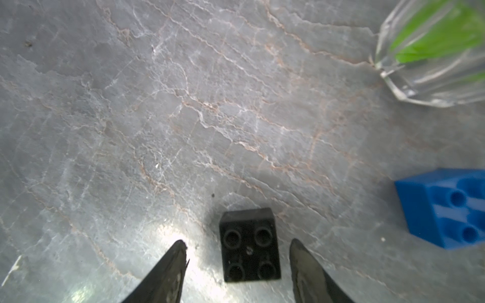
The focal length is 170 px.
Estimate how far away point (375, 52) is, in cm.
11.2
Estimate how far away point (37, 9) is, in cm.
13.6
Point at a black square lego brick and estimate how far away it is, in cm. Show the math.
Location: (246, 227)
Edges: (221, 248), (277, 243)
Span in pixels = √((277 - 221)² + (248 - 243)²) = 56 px
Physical span ≈ 3.1 cm
Depth = focal length · physical span / span in pixels = 170 · 3.1 / 56 = 9.4 cm
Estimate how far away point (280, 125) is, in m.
0.11
